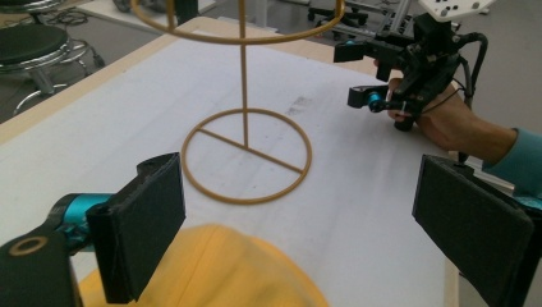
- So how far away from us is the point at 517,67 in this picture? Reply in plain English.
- Somewhere near 72.4 inches.
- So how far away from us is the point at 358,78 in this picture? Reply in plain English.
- Somewhere near 18.7 inches.
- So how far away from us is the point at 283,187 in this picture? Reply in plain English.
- Somewhere near 12.2 inches.
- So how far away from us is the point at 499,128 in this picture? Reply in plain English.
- Somewhere near 12.8 inches.
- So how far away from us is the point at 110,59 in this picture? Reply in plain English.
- Somewhere near 67.5 inches.
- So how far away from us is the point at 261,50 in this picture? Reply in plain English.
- Somewhere near 20.9 inches.
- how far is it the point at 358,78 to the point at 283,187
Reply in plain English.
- Somewhere around 10.7 inches.
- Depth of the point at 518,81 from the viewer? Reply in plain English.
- Somewhere near 67.3 inches.
